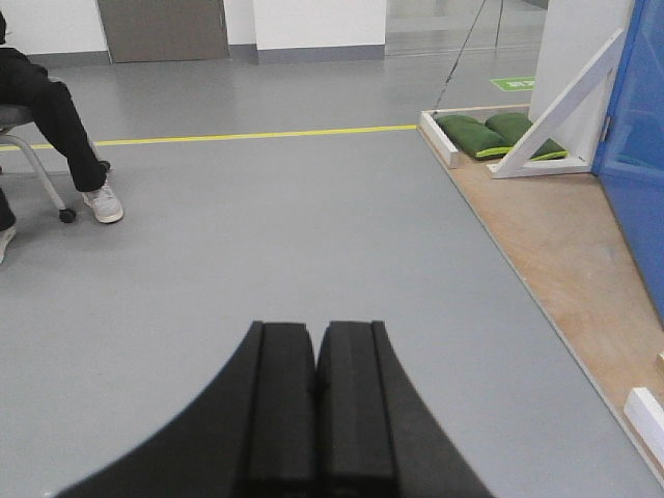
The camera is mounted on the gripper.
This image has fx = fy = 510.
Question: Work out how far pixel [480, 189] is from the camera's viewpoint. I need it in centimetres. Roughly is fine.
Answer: 205 centimetres

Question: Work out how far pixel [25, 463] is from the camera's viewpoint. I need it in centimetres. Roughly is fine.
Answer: 109 centimetres

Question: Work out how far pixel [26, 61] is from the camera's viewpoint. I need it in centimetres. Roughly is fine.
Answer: 177 centimetres

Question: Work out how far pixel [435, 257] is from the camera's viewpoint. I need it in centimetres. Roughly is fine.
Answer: 168 centimetres

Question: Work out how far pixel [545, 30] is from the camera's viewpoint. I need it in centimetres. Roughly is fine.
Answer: 237 centimetres

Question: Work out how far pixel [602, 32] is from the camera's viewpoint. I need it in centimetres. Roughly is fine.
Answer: 197 centimetres

